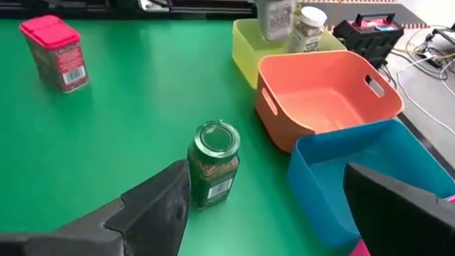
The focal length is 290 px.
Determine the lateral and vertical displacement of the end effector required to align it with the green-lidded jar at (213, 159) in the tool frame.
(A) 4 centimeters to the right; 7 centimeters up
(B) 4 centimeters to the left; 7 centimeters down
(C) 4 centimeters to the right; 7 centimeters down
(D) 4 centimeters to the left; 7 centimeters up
B
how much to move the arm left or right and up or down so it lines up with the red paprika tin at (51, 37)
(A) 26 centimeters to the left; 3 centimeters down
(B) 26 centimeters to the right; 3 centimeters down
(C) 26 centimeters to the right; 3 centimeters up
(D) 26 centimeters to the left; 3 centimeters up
D
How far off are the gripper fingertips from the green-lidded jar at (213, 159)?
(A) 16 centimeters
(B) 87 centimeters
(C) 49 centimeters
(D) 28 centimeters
A
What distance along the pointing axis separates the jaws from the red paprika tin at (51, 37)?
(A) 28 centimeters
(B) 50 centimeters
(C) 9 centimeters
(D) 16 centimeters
A
